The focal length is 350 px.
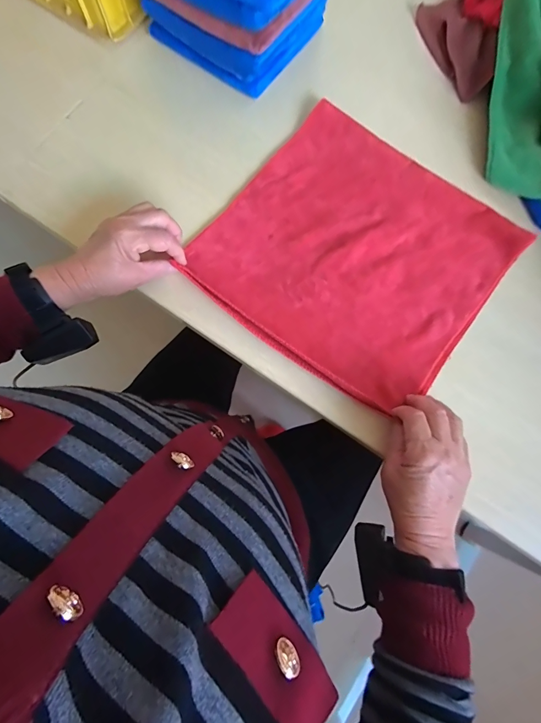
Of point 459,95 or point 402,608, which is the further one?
point 459,95

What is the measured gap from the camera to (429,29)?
1.681 ft

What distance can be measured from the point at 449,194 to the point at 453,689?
497 millimetres

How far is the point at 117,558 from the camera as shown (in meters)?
0.167

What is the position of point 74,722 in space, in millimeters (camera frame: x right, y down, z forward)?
(-70, 129, 120)

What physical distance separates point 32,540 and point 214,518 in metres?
0.090

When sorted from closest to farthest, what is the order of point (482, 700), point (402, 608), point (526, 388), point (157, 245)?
point (402, 608)
point (157, 245)
point (526, 388)
point (482, 700)

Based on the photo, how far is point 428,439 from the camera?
1.072 feet

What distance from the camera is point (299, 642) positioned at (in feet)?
0.608

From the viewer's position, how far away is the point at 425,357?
40.3 cm

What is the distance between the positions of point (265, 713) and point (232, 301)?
0.343 metres

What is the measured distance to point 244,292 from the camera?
0.411 metres

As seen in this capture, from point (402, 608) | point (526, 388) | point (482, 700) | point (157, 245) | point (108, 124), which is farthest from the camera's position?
point (482, 700)

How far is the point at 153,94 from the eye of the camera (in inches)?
17.69

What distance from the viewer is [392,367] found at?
1.299 ft

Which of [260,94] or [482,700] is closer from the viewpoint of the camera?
[260,94]

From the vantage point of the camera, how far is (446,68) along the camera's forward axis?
49.7cm

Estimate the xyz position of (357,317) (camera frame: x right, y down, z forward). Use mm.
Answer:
(102, -51, 411)

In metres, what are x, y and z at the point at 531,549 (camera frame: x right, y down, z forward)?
(0.280, 0.201, 0.376)

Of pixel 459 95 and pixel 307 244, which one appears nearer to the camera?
pixel 307 244

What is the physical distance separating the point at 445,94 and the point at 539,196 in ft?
0.644

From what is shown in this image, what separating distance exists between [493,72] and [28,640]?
705mm

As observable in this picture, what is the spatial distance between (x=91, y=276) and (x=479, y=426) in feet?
1.499
